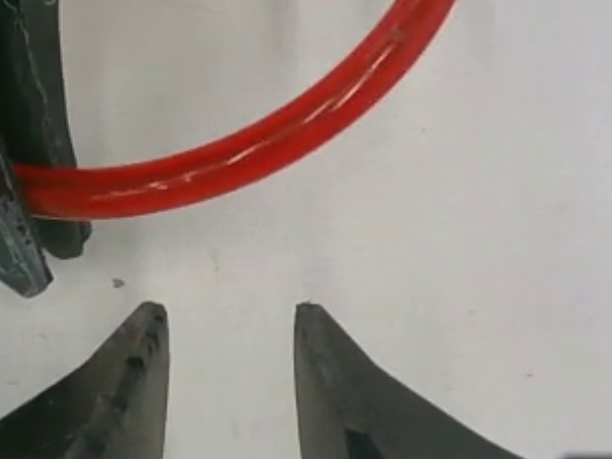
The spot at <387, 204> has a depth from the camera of 31.8 centimeters.
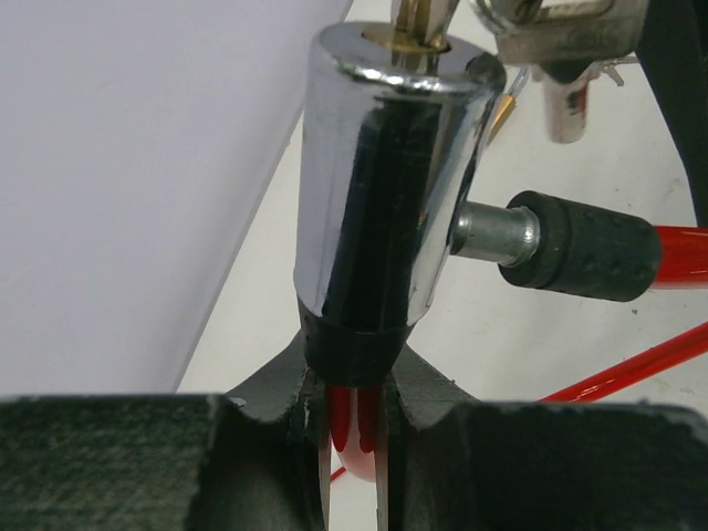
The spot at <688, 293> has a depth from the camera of 29.9 centimeters.
